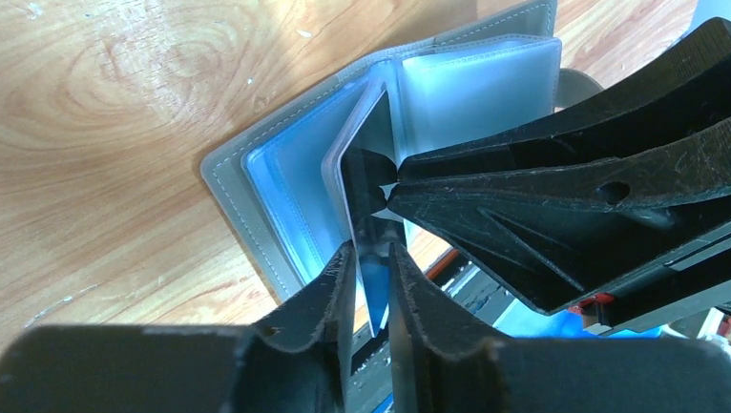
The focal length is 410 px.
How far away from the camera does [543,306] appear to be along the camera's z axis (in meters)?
0.163

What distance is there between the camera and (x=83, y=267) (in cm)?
11.8

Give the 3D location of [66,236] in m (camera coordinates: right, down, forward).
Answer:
(-0.080, 0.008, 0.112)

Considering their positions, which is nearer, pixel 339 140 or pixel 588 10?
pixel 339 140

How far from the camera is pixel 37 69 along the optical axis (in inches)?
3.70

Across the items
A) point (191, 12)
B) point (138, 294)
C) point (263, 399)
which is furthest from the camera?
point (138, 294)

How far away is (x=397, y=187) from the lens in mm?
164

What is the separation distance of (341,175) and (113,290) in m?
0.078

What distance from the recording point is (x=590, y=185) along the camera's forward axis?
125mm

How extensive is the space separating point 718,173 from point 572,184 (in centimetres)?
3.7

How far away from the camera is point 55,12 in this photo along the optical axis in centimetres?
9.2

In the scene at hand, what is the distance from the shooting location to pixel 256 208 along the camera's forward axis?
5.73 inches

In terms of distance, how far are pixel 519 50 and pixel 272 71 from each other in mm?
88

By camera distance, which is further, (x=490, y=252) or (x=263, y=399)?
(x=490, y=252)

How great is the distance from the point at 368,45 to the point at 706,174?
0.115 metres

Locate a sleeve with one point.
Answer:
[373, 291]

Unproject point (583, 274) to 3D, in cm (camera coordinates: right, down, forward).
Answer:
(8.0, 2.5, 14.9)

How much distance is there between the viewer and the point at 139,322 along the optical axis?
0.452 feet
